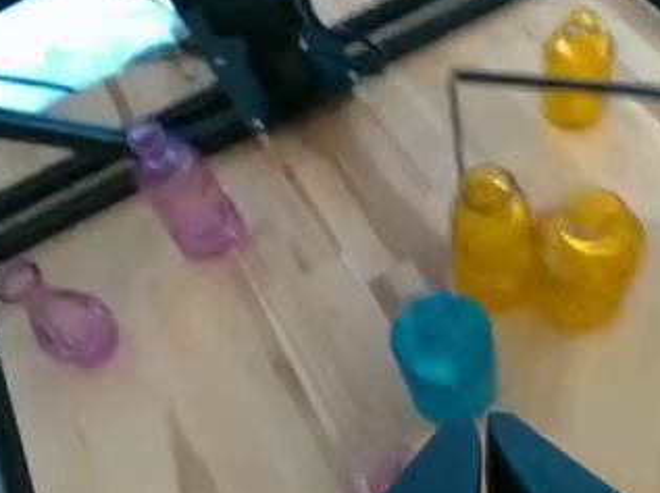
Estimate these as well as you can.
> What's the minimum gripper opening that fits around the yellow vase near (492,213) (inches)? Number only.
2
